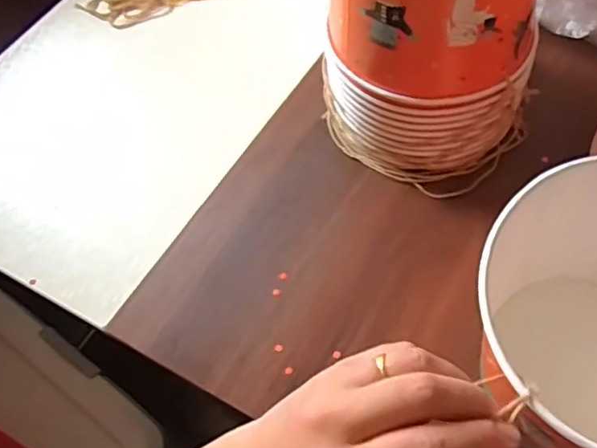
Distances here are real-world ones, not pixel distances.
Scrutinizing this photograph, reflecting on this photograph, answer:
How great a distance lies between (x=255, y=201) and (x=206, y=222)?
0.138 feet

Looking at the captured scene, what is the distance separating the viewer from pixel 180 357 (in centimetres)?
42.1

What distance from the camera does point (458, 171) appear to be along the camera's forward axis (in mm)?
471

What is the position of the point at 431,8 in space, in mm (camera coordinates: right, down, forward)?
(84, -135, 359)

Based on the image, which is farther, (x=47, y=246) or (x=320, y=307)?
(x=47, y=246)

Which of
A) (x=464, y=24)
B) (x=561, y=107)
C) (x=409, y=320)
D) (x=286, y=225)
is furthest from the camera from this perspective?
(x=561, y=107)

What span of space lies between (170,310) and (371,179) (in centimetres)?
18.7

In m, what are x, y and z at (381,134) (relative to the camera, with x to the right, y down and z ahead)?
(0.068, -0.072, 0.461)

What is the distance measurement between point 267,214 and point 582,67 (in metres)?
0.326

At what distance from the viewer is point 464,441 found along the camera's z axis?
8.56 inches

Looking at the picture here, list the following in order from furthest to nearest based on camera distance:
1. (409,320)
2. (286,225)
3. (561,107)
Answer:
(561,107) > (286,225) > (409,320)

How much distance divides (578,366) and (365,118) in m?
0.246

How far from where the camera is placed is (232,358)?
42.0 centimetres

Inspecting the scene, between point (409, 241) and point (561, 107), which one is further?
point (561, 107)

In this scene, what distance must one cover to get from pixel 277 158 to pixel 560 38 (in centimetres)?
28.4

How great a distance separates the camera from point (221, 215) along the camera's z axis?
48.1 centimetres

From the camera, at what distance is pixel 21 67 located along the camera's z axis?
2.023 ft

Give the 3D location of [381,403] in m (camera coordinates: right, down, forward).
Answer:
(0.033, 0.070, 0.225)

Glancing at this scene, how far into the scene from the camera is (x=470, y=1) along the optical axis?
0.349 meters

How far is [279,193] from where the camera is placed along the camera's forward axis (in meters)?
0.485

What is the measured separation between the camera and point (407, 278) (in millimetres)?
437

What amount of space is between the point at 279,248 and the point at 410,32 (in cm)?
18.6

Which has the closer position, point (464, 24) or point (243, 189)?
point (464, 24)
